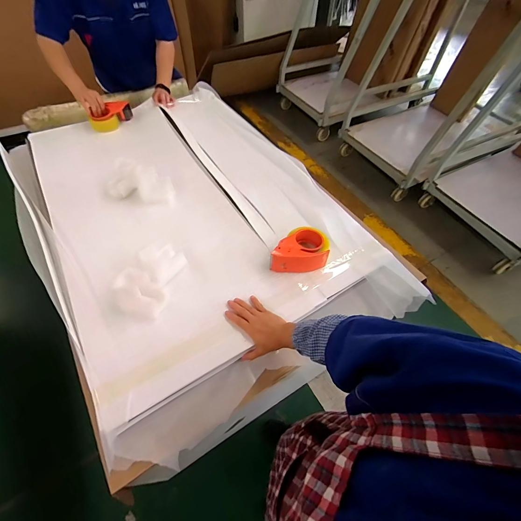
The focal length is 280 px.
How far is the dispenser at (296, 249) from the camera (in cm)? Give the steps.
Edge pixels: (271, 252), (329, 252)
Actual size ≈ 15.2 cm
Apparent size = 329 - 271 = 58 px
Depth = focal length × actual size / apparent size = 280 × 15.2 / 58 = 73.4 cm
